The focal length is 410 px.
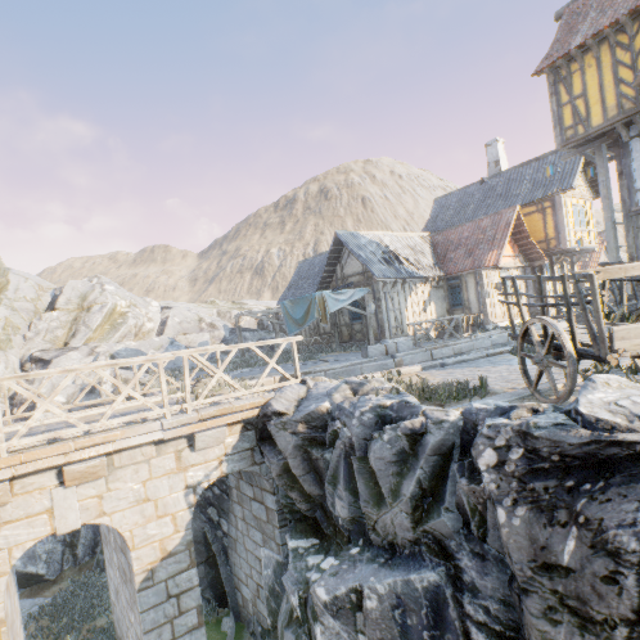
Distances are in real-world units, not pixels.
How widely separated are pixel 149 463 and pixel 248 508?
3.54 metres

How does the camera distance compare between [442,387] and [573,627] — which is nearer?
[573,627]

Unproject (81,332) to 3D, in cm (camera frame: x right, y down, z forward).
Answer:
(-1475, 78, 2421)

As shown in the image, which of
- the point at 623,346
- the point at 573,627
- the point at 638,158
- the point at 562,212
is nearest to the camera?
the point at 573,627

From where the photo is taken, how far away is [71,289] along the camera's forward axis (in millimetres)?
27126

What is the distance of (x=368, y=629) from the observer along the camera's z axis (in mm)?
5189

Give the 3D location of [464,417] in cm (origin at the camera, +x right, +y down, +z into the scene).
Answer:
(177, 122, 523)

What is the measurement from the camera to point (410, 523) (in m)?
5.30

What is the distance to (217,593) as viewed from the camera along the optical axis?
37.8 ft

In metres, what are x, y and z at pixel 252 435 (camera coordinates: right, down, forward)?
(-1.46, 2.46, 8.55)

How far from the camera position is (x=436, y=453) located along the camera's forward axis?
5.25 m

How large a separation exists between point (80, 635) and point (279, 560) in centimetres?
758

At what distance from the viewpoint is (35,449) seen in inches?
237

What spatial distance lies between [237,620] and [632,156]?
19.5 m

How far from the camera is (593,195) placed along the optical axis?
26.8 meters

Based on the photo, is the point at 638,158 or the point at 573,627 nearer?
the point at 573,627

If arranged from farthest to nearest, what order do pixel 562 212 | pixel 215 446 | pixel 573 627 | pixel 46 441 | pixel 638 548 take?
pixel 562 212, pixel 215 446, pixel 46 441, pixel 573 627, pixel 638 548

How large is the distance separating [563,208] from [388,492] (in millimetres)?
24139

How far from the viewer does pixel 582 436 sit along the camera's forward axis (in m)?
3.87

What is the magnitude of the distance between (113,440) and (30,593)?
13815 mm

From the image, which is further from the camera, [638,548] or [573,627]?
[573,627]

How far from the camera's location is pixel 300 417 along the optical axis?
7.39 meters

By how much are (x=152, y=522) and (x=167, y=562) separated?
0.83 meters
